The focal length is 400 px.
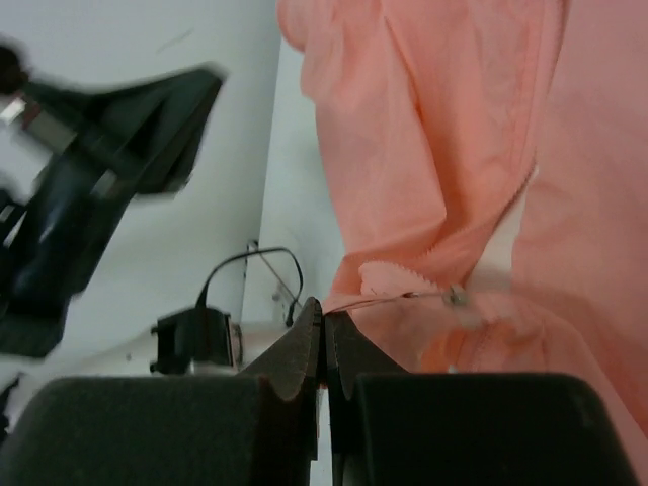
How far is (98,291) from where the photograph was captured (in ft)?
2.463

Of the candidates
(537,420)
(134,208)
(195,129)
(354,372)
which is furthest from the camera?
(134,208)

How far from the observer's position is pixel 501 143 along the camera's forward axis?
0.740 ft

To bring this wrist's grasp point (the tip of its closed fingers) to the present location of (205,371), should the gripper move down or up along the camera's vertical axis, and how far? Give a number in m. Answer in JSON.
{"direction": "down", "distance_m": 0.108}

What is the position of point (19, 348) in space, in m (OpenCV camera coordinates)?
(-0.242, 0.081, 0.308)

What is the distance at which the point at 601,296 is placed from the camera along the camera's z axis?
0.562 ft

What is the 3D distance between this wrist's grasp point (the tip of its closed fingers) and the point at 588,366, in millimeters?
117

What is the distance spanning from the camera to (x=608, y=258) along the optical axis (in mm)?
170

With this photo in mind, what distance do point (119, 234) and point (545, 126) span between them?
73.3 cm

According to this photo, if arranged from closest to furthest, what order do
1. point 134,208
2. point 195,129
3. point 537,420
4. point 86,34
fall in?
point 537,420 → point 195,129 → point 86,34 → point 134,208

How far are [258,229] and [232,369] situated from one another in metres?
0.426

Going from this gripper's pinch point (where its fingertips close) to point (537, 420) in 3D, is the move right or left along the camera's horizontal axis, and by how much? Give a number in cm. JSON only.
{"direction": "right", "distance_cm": 1.9}

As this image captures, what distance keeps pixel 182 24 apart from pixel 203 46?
0.144 feet

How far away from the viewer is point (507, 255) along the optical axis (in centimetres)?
22.7

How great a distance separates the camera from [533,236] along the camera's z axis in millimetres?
206

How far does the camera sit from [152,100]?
252 millimetres

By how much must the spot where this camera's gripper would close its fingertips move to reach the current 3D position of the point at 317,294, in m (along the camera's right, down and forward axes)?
(-0.012, 0.035, 0.329)

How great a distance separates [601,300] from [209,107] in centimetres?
24.0

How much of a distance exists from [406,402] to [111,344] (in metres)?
0.896

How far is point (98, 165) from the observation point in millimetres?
250

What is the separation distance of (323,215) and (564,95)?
31.1 cm

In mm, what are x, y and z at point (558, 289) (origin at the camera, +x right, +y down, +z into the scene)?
(110, 21, 189)

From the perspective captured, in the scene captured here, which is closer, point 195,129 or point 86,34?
point 195,129

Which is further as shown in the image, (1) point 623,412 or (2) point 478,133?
(2) point 478,133

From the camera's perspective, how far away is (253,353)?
0.463 metres

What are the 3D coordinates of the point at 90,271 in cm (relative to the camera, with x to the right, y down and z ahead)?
(-18.0, 2.0, 29.8)

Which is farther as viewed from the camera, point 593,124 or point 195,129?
point 195,129
